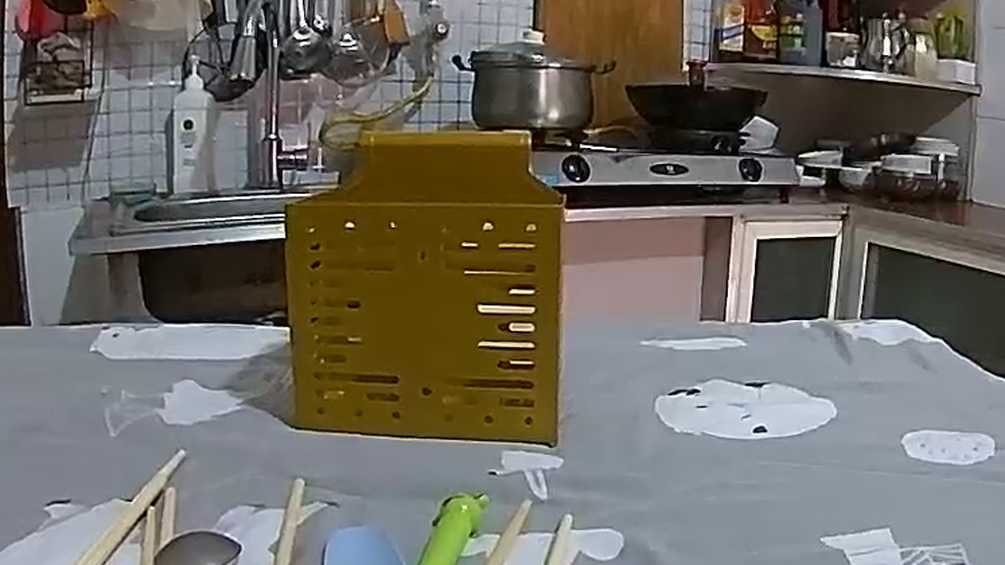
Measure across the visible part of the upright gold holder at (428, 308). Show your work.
Actual size ≈ 15.1 cm
Opposite edges: (286, 285), (561, 290)
Size in the image = √((561 - 286)² + (290 - 285)²) = 275 px
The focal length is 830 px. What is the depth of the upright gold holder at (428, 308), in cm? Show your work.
Distance from the camera = focal length · actual size / size in the image = 830 · 15.1 / 275 = 45.6 cm
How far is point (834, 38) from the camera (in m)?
2.034
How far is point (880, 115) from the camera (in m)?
2.235
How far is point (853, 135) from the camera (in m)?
2.332
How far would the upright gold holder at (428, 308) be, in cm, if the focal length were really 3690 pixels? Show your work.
Distance from the camera = focal length · actual size / size in the image = 3690 · 15.1 / 275 = 202.6 cm
